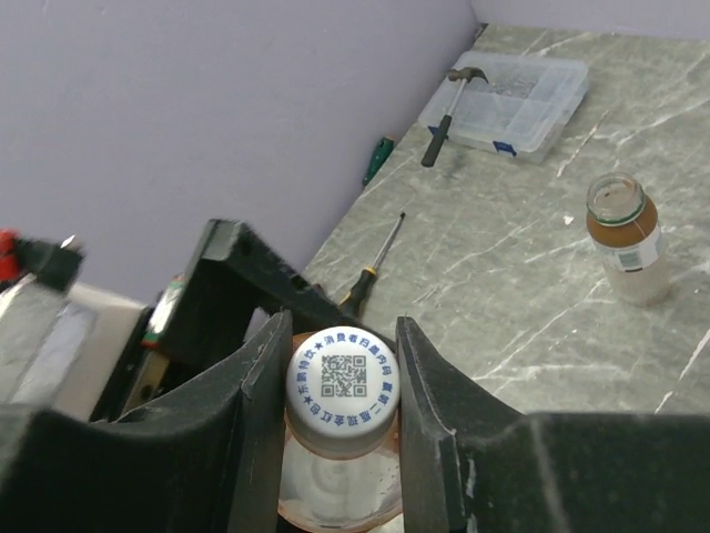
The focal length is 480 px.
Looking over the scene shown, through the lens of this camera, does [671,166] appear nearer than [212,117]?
Yes

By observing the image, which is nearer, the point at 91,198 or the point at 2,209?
the point at 2,209

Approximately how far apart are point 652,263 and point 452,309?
0.24 meters

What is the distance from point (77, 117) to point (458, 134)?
47.2 cm

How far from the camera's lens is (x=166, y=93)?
1.914ft

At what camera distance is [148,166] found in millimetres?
603

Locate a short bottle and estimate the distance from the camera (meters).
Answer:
(624, 239), 0.374 meters

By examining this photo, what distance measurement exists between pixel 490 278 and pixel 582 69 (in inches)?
11.42

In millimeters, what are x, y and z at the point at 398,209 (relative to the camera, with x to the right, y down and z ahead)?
(65, -85, 717)

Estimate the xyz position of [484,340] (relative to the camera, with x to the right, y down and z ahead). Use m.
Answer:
(0.148, 0.084, 0.547)

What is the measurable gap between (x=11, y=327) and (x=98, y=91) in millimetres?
503

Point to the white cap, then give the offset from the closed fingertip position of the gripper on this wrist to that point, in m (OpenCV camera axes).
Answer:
(343, 383), offset (0.000, 0.010, -0.033)

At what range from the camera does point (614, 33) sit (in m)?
0.64

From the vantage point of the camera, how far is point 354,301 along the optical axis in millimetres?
663

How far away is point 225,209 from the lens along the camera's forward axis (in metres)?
0.69

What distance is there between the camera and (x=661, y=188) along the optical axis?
508 millimetres

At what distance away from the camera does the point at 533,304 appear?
53.3 cm

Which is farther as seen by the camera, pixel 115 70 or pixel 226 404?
pixel 115 70

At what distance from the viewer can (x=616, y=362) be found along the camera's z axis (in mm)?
459
